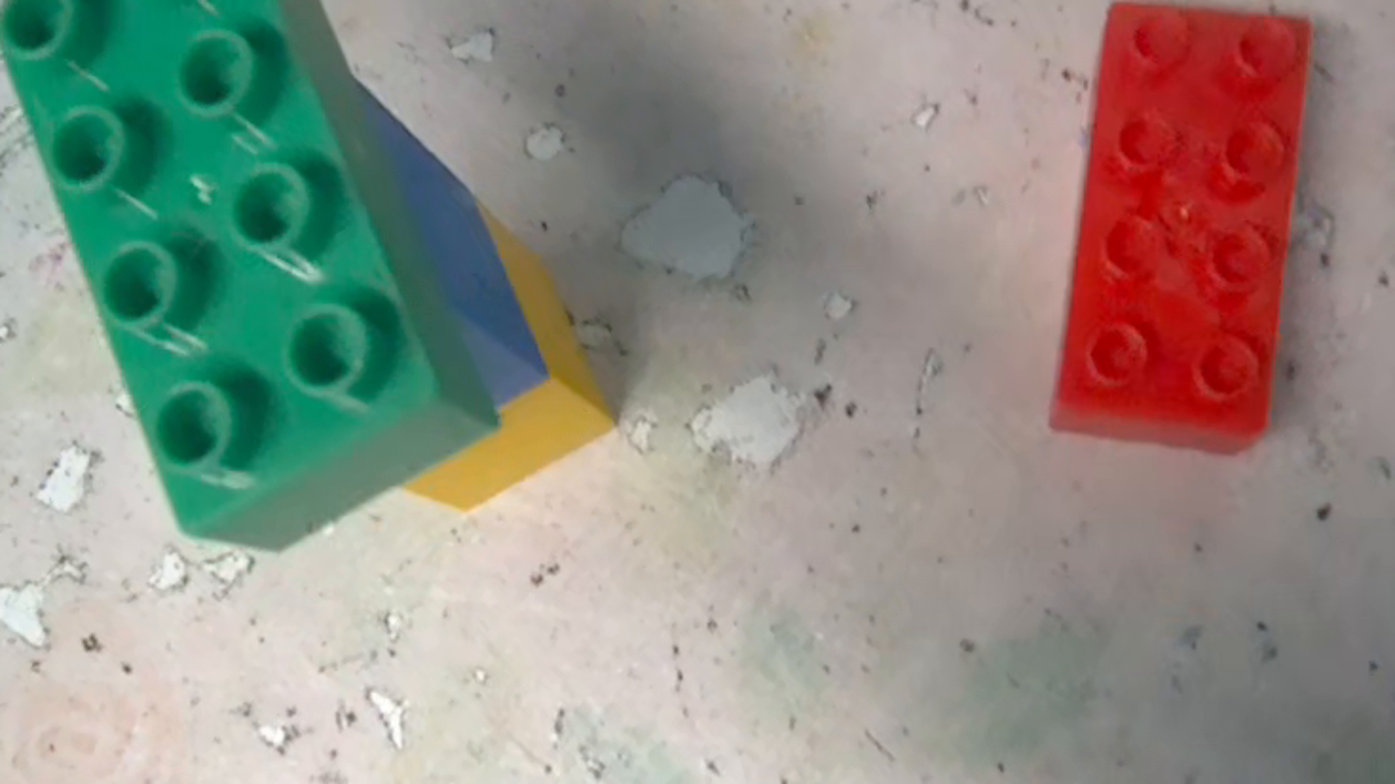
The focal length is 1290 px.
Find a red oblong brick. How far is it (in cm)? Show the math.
Position in the image: (1175, 221)
Endpoints: (1157, 444), (1215, 9)
Span in the image = sqrt((1215 - 1157)**2 + (444 - 9)**2) = 439 px
Real span ~ 6.6 cm
Distance = focal length * real span / span in the image = 1290 * 6.6 / 439 = 19.4 cm
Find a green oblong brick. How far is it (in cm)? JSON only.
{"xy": [232, 207], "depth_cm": 13.4}
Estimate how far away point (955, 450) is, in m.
0.221
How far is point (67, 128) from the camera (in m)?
0.139
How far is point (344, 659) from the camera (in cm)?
23.2
